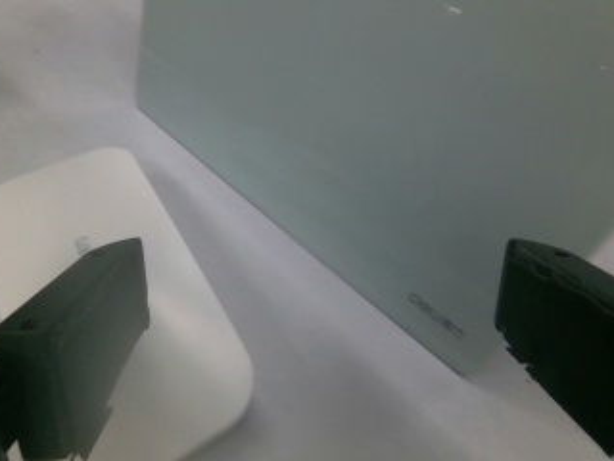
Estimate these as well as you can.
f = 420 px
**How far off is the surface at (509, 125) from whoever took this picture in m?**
0.116 meters

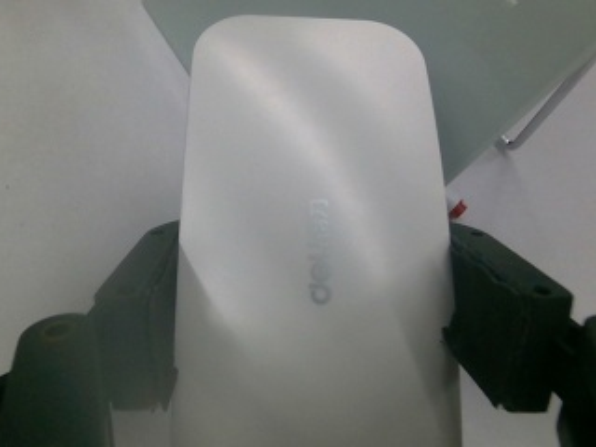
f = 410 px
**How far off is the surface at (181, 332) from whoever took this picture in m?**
0.079 meters

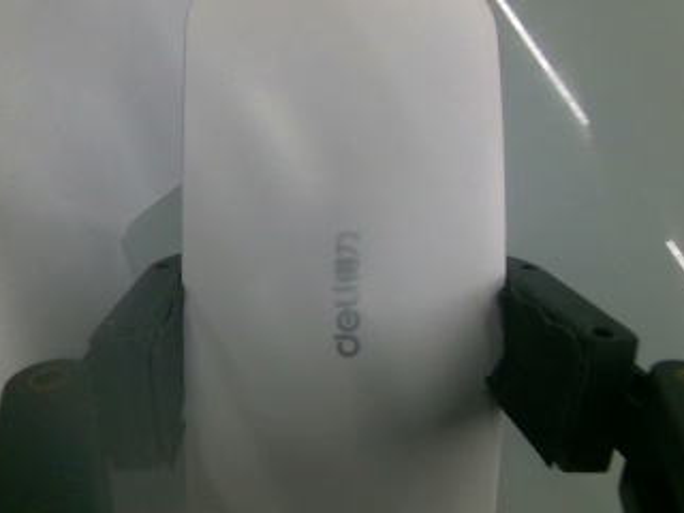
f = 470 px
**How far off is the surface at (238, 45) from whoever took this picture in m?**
0.084 meters

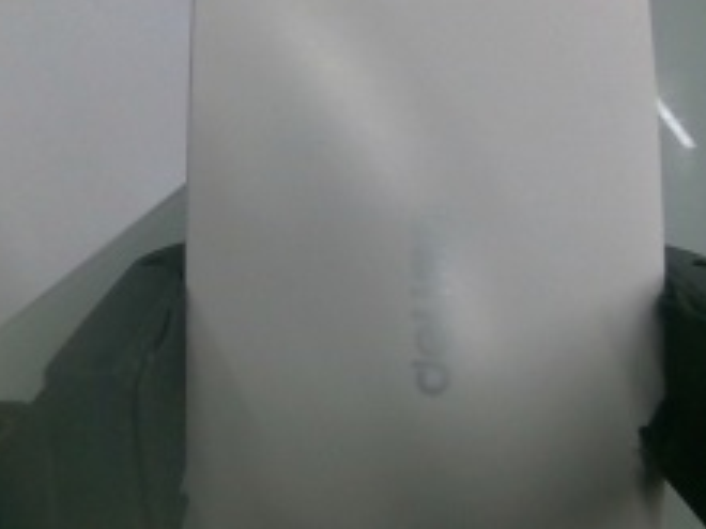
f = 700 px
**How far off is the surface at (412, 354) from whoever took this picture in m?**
0.082 meters

